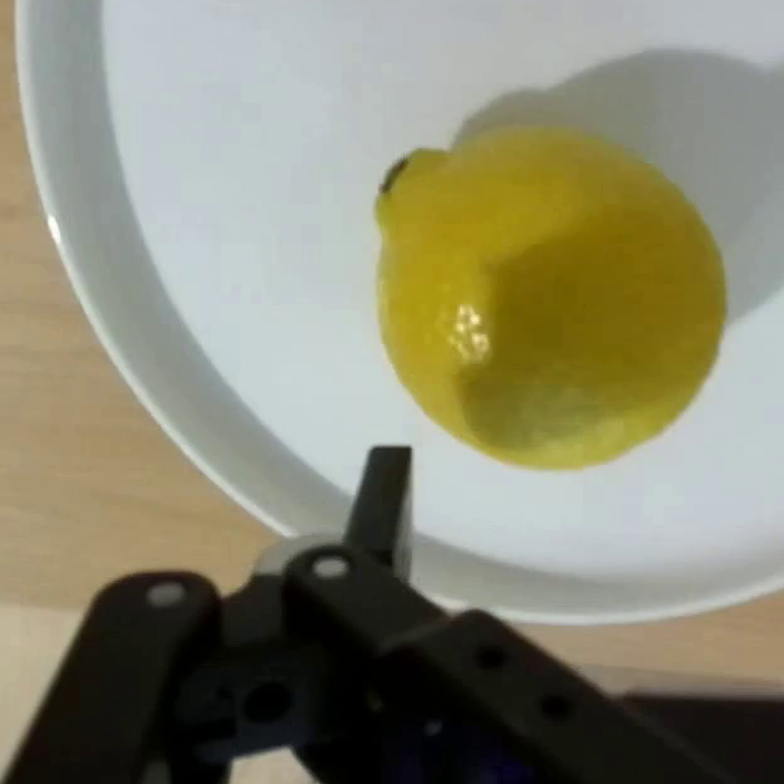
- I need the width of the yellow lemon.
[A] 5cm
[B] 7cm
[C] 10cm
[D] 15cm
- [B] 7cm
